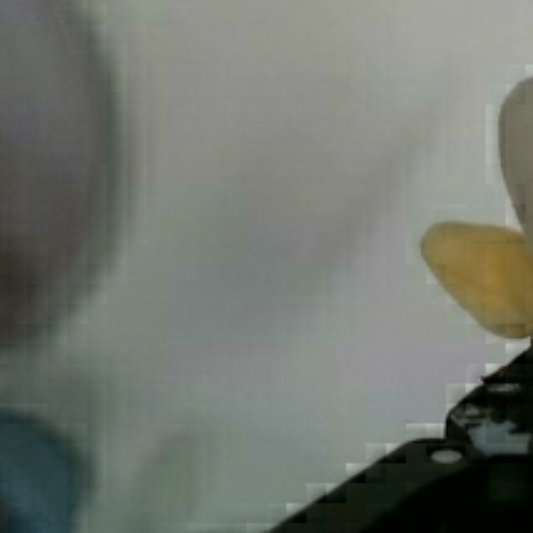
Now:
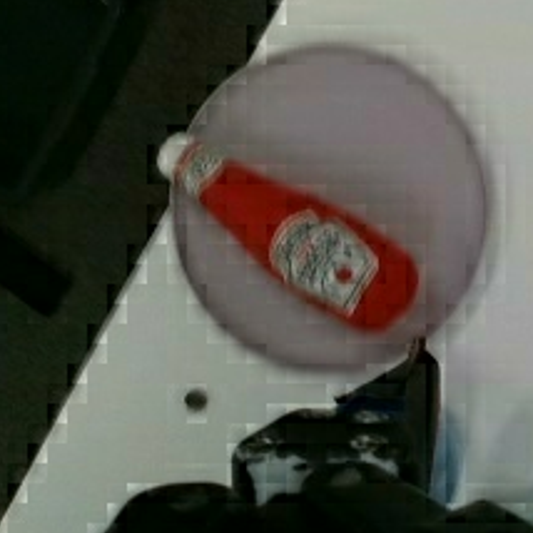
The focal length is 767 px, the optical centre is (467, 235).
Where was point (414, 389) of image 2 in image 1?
on the gripper
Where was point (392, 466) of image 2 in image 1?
on the gripper
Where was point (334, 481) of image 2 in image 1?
on the gripper
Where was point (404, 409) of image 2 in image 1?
on the gripper
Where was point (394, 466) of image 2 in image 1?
on the gripper
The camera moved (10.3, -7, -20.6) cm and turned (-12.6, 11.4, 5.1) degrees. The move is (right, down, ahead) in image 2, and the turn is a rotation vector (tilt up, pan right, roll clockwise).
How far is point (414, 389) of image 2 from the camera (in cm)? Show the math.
Same point in image 1: it moves with the camera, so can't triangulate
Estimated depth ≈ 13.4 cm
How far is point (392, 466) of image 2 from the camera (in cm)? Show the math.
Same point in image 1: it moves with the camera, so can't triangulate
Estimated depth ≈ 11.0 cm
